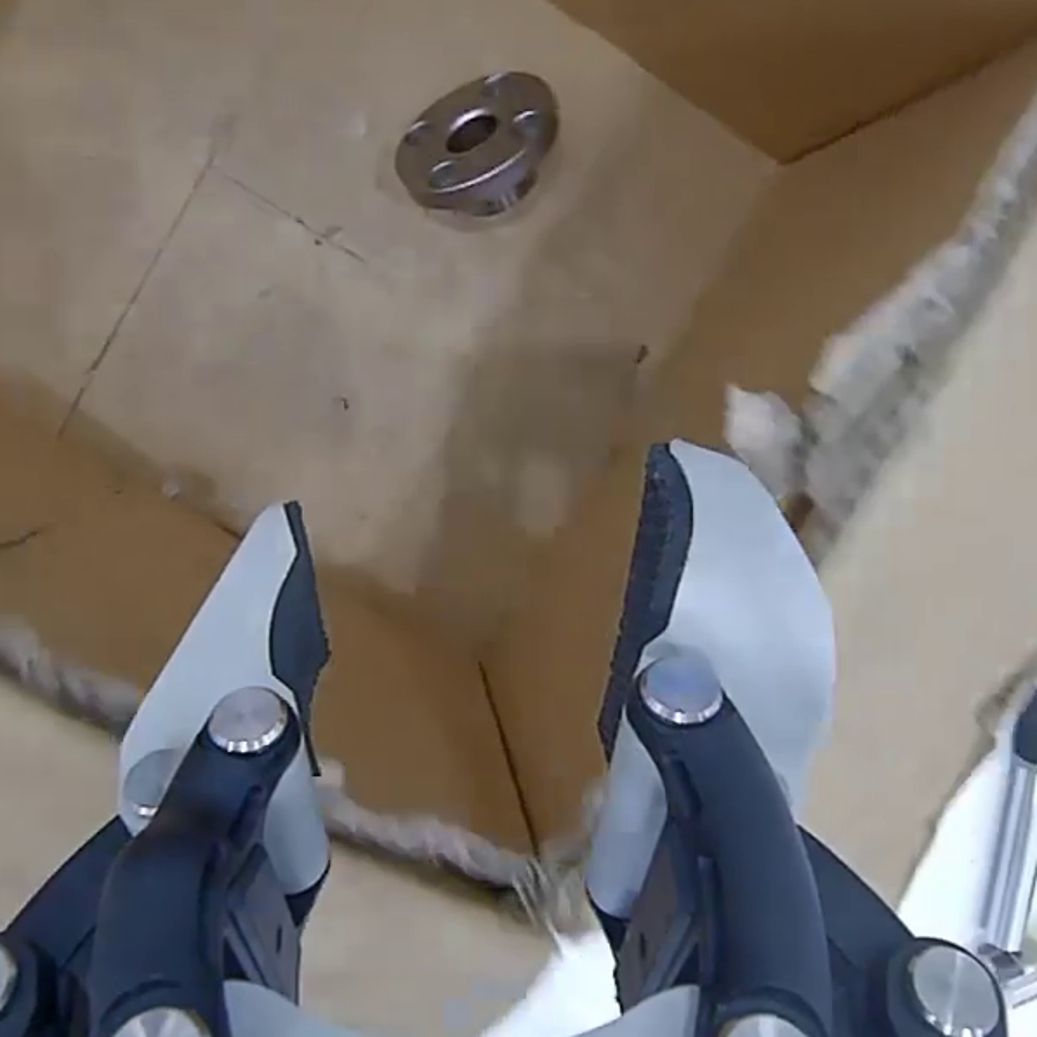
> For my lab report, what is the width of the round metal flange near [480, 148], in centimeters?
6.2 centimeters
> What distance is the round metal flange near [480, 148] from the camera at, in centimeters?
28.2 centimeters
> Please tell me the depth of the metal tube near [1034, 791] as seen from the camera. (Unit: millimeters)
369 millimeters
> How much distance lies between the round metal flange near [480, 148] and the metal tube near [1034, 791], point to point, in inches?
14.5 inches
